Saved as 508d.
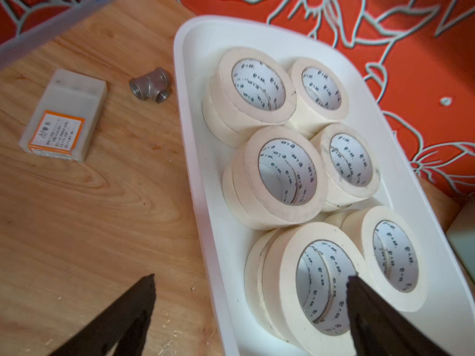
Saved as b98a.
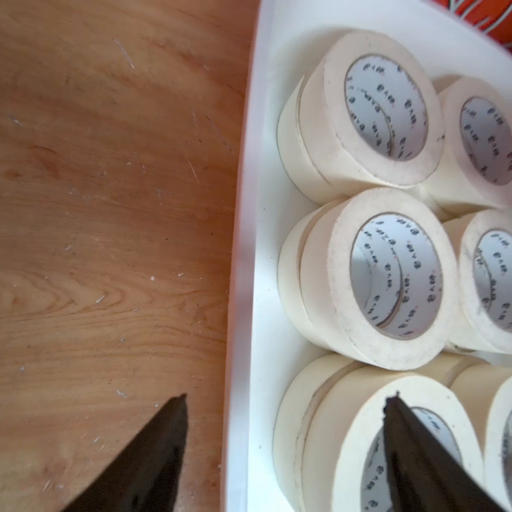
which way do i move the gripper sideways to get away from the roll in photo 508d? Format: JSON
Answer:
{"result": "left"}
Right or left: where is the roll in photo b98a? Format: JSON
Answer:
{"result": "right"}
